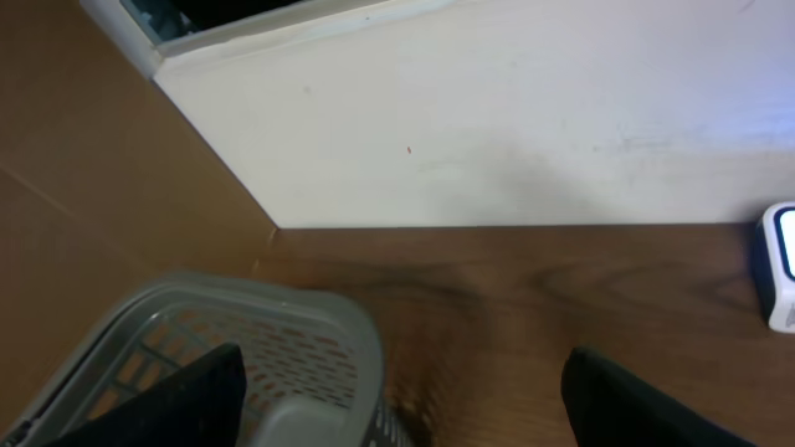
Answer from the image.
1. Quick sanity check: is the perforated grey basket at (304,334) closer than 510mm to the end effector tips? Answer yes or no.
Yes
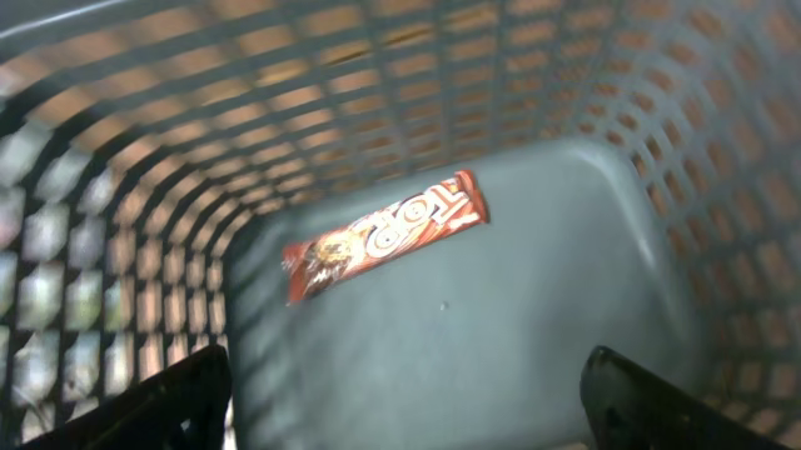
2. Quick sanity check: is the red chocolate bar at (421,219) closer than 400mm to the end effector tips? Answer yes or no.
Yes
